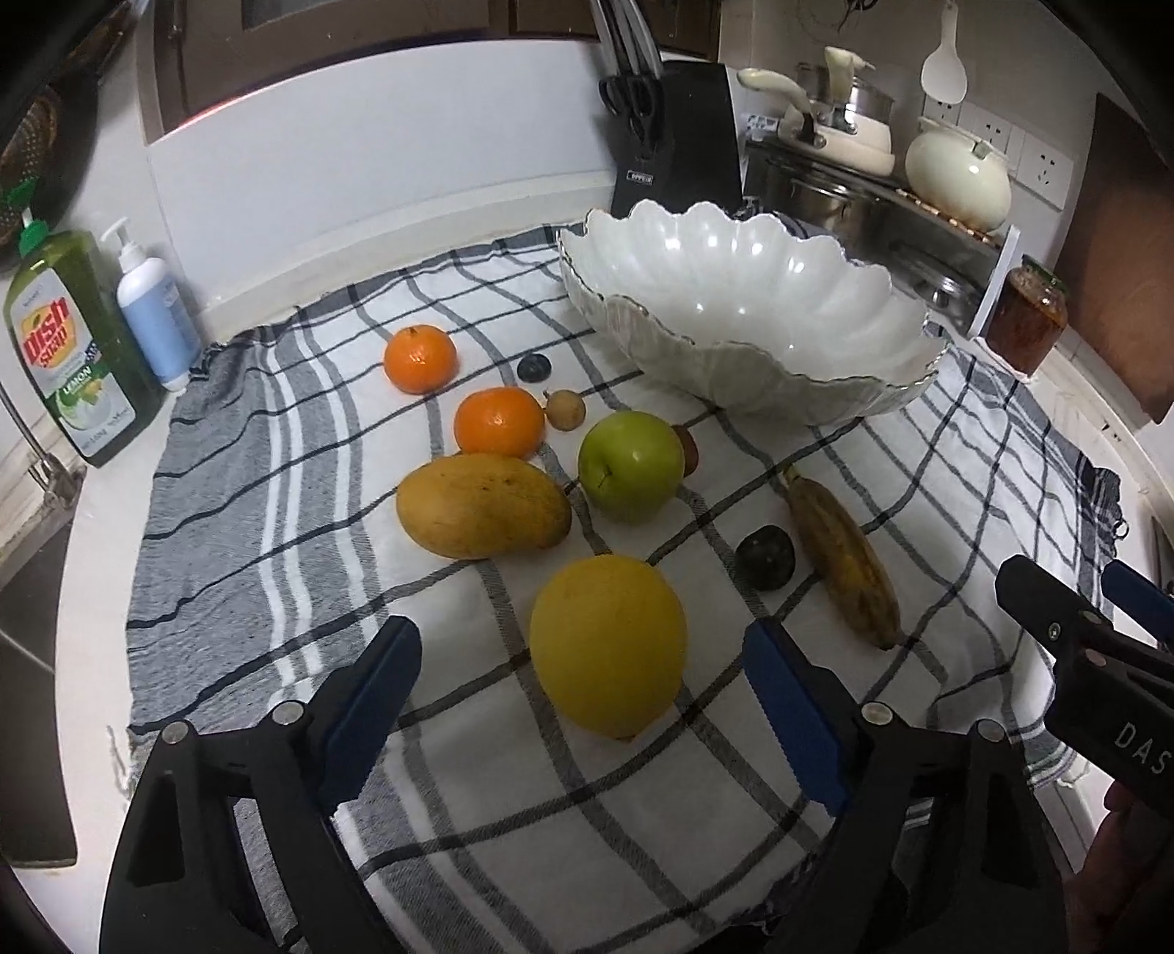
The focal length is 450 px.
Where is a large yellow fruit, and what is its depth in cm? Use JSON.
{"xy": [609, 634], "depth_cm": 13.5}
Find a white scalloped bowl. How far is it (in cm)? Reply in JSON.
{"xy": [752, 316], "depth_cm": 33.9}
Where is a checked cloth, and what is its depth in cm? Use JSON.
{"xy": [499, 826], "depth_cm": 13.1}
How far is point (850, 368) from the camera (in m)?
0.294
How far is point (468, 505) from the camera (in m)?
0.180
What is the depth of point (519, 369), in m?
0.277
